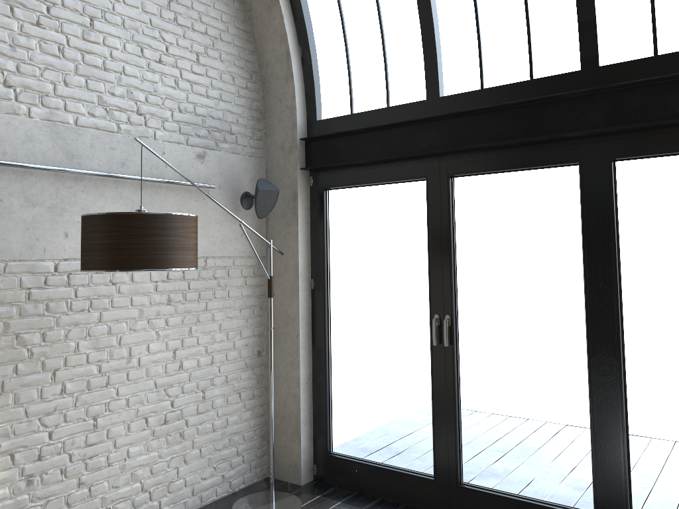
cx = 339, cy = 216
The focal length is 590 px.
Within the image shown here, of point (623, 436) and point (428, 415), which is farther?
point (428, 415)

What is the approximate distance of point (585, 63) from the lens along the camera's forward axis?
343cm

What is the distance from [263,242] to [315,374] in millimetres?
1103

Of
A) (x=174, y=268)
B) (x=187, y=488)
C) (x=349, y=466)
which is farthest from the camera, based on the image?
(x=349, y=466)

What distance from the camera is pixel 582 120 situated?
3.40 m

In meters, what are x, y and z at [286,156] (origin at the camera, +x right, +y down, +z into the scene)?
(-0.42, -0.48, 4.63)

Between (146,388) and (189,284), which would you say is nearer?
(146,388)

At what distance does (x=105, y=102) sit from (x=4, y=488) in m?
2.21

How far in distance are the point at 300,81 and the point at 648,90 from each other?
249cm

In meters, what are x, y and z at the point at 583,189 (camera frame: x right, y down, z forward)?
(1.42, -0.16, 3.42)

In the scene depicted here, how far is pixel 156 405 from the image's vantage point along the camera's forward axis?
3806 millimetres

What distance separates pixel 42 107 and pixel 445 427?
3159mm

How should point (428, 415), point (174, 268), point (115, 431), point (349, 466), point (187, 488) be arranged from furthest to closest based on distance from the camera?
point (428, 415)
point (349, 466)
point (187, 488)
point (115, 431)
point (174, 268)

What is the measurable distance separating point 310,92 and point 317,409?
8.11 feet

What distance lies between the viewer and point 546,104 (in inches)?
139

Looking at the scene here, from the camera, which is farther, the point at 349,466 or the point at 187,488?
the point at 349,466

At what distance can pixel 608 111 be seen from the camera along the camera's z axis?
3.32 meters

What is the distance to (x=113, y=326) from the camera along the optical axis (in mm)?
3593

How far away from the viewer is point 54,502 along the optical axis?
3248 mm

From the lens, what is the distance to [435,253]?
3.96m

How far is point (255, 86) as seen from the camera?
471cm

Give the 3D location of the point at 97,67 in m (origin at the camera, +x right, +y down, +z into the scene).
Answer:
(-1.48, -0.91, 3.60)

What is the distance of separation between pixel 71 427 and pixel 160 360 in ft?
2.19
